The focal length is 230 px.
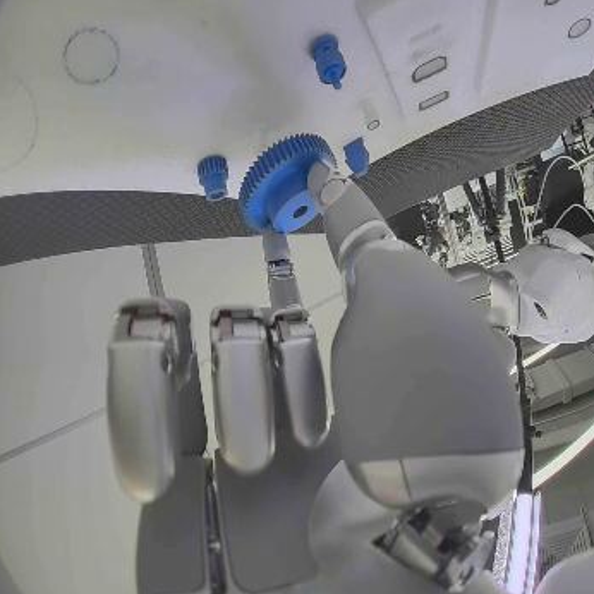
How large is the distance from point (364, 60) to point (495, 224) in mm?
700

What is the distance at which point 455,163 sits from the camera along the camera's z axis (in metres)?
0.312

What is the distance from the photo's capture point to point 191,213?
0.783 feet

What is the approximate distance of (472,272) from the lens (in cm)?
16.9

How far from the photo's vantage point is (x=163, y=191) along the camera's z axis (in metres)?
0.170

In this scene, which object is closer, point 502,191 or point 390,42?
point 390,42

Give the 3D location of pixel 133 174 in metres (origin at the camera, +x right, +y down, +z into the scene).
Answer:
(-0.114, -0.064, 0.131)

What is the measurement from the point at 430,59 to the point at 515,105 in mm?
180

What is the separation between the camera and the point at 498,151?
279 millimetres

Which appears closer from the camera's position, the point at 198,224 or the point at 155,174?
the point at 155,174

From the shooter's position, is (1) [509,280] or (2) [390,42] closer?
(2) [390,42]

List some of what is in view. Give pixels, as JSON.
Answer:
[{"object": "gear", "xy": [285, 182]}]

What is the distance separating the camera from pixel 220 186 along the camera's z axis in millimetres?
157

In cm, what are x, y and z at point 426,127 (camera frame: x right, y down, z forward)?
(12.5, -13.6, 18.3)

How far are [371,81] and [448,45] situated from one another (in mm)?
52

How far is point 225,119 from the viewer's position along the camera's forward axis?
0.121m

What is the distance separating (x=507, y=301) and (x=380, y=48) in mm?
205

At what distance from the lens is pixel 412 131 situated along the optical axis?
7.42 inches
